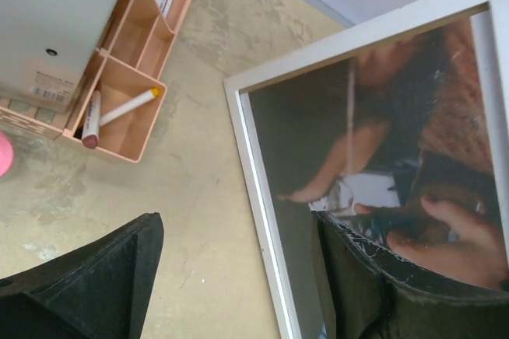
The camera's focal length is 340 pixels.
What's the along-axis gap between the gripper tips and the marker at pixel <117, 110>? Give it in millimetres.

189 millimetres

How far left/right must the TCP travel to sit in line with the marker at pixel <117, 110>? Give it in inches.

left 5.2 inches

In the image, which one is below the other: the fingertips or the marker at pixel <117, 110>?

the fingertips

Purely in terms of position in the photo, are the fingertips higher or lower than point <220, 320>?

higher

